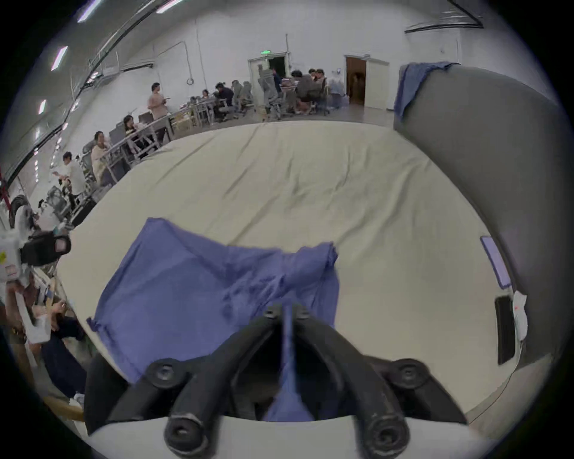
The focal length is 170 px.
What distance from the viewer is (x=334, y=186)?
445mm

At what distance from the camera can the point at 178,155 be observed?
2.702 feet

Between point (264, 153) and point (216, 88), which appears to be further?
point (216, 88)

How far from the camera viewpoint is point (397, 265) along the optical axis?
0.877ft

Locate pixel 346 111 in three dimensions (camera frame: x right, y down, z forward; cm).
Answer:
(177.7, -353.9, 408.3)

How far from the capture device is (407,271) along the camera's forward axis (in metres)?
0.256

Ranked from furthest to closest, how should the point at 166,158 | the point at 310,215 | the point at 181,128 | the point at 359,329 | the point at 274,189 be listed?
1. the point at 181,128
2. the point at 166,158
3. the point at 274,189
4. the point at 310,215
5. the point at 359,329

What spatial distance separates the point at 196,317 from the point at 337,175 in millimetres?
504

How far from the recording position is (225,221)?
1.264 ft

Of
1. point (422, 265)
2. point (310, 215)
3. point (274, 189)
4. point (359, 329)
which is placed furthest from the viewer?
point (274, 189)

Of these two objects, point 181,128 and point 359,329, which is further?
point 181,128

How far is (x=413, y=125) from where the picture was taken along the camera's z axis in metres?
0.652

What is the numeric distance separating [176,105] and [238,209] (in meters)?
9.020

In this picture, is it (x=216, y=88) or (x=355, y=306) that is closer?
(x=355, y=306)

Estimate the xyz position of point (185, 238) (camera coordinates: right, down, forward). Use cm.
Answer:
(-23.7, 2.1, 35.1)

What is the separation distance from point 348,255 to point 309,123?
0.997m

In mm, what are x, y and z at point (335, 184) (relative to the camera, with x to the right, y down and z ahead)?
(135, -125, 451)

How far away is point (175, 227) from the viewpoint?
385 mm

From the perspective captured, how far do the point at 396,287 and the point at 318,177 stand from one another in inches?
14.26

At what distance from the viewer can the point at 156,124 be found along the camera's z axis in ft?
4.528

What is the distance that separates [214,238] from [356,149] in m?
0.635

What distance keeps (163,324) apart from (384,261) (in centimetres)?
41.8

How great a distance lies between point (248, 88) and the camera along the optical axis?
4025 millimetres
